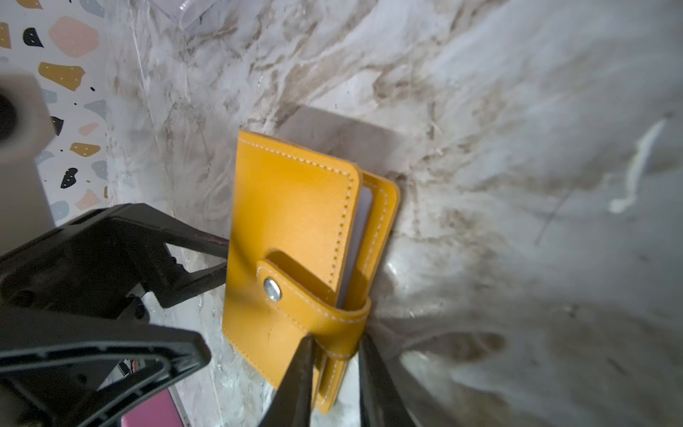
How far is it, along the gripper's heading, from the fingertips to the metal stud located at (x=272, y=289)? Answer in millimeters. Leave out the unit.
9
how far from the pale sheet located at (x=364, y=215) are the gripper tips right now
Answer in millimeters. Leave out the unit.
52
Sideways distance, fingertips to the metal stud located at (x=272, y=289)? Answer in millimeters.
24 to the left
In the wrist-mounted camera's picture, how far above or below the tool's aim does the metal stud located at (x=272, y=289) appear? Answer in millimeters.
20 up
